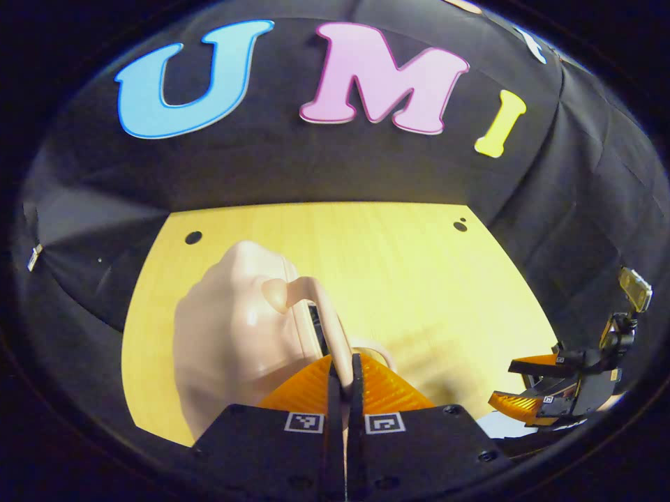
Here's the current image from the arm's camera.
the spot at (382, 226) vs the spot at (444, 279) depth delta: 10.5 centimeters
the spot at (368, 197) vs the spot at (372, 292) depth delta: 16.8 centimeters
the spot at (345, 206) vs the spot at (465, 110) depth delta: 26.8 centimeters
the tabletop @ (389, 265) vs the spot at (410, 104) depth delta: 15.2 centimeters
3D dist the tabletop @ (389, 265) to the spot at (410, 104): 42.4 centimeters
true distance the spot at (372, 292) to the spot at (444, 279): 18.8 centimeters
